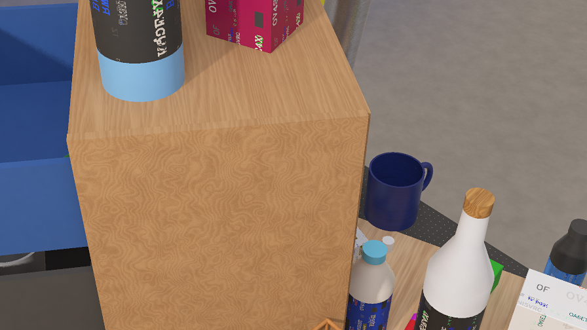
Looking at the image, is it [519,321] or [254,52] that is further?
[519,321]

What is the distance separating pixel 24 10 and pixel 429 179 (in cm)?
66.0

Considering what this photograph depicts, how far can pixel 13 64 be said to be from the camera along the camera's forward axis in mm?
900

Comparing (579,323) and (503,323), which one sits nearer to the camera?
(579,323)

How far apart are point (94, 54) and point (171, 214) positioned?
17.6 cm

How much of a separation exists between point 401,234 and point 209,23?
54.4cm

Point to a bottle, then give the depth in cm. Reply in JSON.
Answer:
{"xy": [460, 272], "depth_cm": 81.1}

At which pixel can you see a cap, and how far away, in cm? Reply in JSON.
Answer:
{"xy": [388, 243], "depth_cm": 111.3}

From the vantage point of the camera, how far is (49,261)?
88.2cm

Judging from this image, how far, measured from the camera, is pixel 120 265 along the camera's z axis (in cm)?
71.6

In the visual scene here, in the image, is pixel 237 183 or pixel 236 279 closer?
pixel 237 183

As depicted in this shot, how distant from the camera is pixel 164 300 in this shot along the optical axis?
759 millimetres

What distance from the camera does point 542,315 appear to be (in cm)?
82.3

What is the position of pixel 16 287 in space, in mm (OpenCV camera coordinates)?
(-275, 122, 732)

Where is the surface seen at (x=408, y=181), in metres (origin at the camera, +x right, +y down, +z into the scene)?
(0.184, 0.026, 1.186)

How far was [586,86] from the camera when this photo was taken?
8.620 feet

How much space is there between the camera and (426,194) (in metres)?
2.154

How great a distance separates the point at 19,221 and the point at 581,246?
684mm

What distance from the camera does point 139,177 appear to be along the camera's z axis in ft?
2.135

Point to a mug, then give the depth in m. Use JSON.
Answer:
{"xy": [394, 200], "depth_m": 1.117}
